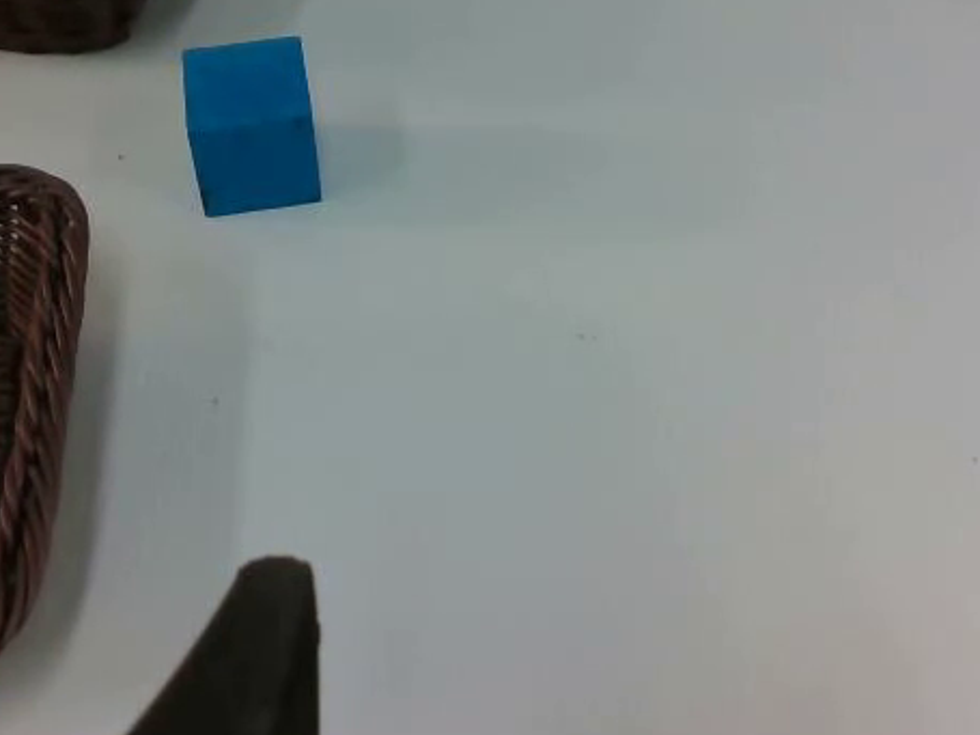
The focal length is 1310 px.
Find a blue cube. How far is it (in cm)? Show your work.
Pixel: (250, 121)
Edge pixels: (238, 46), (262, 209)
Size in the image = sqrt((262 - 238)**2 + (209 - 46)**2) = 165 px
Physical size ~ 6.6 cm
Depth = focal length * physical size / size in the image = 1310 * 6.6 / 165 = 52.4 cm
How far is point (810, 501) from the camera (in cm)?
43.7
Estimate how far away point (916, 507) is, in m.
0.434
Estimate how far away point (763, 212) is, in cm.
52.3
